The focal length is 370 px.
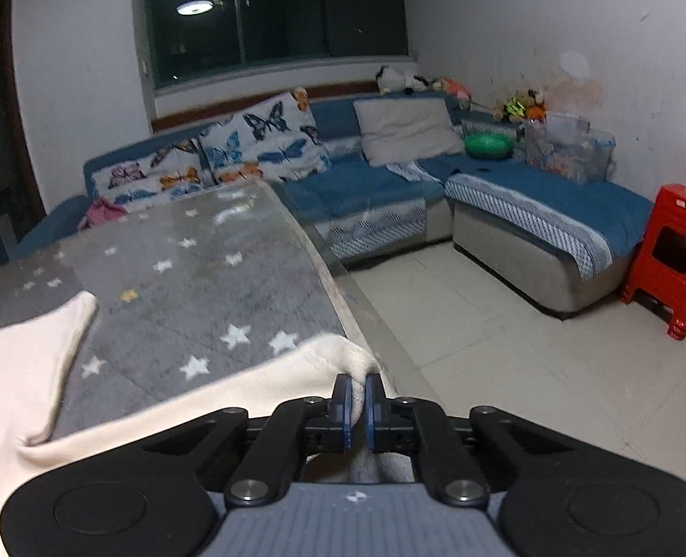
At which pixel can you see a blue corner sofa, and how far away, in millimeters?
(380,185), 1577 millimeters

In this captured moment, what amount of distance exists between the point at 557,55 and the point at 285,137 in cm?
152.9

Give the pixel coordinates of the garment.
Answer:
(8, 377)

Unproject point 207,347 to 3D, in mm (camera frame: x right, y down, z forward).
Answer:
(-96, 48, 244)

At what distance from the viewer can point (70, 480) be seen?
4.4cm

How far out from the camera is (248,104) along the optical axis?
205.6 cm

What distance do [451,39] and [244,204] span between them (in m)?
2.460

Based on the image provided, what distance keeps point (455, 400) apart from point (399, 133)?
152.4 cm

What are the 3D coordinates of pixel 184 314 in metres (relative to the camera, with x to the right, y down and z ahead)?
(-0.131, 0.029, 0.282)

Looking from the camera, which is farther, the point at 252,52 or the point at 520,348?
the point at 252,52

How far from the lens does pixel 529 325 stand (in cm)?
116.0

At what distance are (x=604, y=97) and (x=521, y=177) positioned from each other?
65.7 centimetres

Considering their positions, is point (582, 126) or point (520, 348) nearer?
point (520, 348)

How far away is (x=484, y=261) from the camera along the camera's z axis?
1.455 m

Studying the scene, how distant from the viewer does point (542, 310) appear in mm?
1216

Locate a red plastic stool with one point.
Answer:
[676,253]

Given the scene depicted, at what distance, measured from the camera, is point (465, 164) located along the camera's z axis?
1662 millimetres

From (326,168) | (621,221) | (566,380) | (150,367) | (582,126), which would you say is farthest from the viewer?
(326,168)

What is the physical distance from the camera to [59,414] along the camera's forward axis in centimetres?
19.0

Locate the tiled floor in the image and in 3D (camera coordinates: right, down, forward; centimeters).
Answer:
(529, 371), at (56.6, 28.1, 98.5)

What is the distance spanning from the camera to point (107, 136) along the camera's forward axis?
1.622 m
